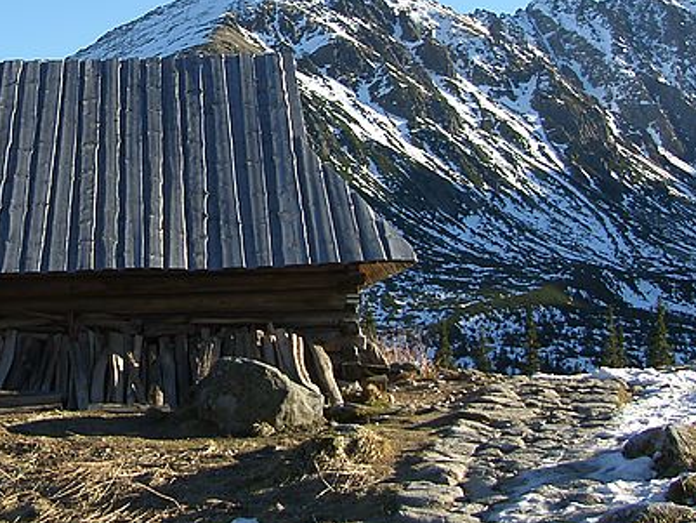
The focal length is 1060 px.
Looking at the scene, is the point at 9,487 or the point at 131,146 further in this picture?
the point at 131,146

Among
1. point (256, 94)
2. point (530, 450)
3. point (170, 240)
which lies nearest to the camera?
point (530, 450)

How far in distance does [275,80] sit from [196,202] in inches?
117

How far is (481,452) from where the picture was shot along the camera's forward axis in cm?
977

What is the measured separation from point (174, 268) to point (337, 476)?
4.83 metres

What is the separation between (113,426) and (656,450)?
17.4 ft

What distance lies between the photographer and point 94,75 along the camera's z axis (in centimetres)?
1578

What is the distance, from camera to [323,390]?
42.0 feet

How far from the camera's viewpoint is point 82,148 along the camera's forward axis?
1441 centimetres

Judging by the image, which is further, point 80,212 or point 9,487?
point 80,212

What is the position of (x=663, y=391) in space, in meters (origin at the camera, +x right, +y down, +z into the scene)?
(3.85, 1.57, 13.59)

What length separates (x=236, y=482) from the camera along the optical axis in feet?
27.8

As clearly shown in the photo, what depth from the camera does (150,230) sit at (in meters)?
13.0

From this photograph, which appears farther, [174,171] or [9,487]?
[174,171]

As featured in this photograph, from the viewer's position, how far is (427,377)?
52.4 feet

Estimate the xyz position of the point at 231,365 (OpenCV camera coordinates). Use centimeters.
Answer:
(-122, 107, 1101)

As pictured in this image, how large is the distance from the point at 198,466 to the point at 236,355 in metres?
4.07

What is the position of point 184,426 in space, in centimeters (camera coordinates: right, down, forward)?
(-167, 167, 1079)

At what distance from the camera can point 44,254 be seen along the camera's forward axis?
41.3ft

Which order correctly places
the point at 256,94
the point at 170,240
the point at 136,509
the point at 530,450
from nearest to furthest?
the point at 136,509, the point at 530,450, the point at 170,240, the point at 256,94

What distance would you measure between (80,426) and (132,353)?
7.32 feet

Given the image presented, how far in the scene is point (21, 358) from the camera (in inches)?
510

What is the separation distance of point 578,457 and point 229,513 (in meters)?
3.17
